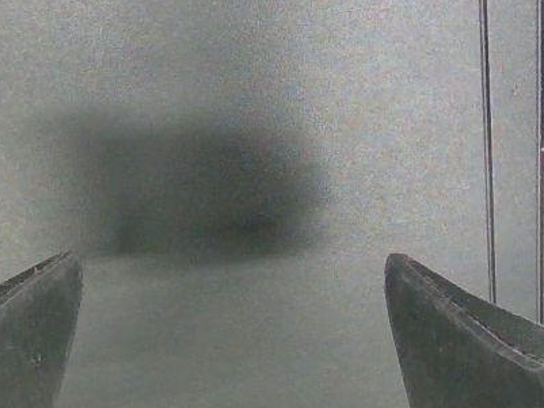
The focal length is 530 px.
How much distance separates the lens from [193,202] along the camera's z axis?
17.6 cm

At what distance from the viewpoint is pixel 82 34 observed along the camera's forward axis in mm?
154

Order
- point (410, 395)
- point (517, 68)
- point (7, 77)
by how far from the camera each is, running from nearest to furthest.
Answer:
point (410, 395) → point (7, 77) → point (517, 68)

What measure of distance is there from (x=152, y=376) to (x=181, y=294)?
0.036m

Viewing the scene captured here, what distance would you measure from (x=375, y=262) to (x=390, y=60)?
71mm

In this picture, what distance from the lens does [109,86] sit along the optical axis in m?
0.160

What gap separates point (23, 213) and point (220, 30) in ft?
0.282

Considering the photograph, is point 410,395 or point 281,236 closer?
point 410,395

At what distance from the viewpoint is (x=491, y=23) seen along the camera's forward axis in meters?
0.170

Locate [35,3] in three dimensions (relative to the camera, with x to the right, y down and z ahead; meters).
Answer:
(-0.068, -0.058, 0.149)

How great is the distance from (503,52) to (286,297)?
0.363ft

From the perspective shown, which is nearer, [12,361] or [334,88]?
[12,361]

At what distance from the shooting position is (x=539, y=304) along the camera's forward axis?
0.691 ft

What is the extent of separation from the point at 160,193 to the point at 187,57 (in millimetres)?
44

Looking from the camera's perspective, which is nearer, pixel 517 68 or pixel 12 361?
pixel 12 361

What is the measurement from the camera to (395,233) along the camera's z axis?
0.626 ft

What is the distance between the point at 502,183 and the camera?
19.0cm

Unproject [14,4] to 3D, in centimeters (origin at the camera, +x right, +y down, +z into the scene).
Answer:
(-7.4, -5.7, 14.8)

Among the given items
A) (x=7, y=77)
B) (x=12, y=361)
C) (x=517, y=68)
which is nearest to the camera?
(x=12, y=361)

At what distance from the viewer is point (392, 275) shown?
0.144 m

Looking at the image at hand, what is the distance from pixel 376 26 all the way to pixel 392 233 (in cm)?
7.1

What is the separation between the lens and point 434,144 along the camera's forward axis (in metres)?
0.181

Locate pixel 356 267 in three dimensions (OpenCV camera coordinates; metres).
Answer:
(0.030, 0.023, 0.193)
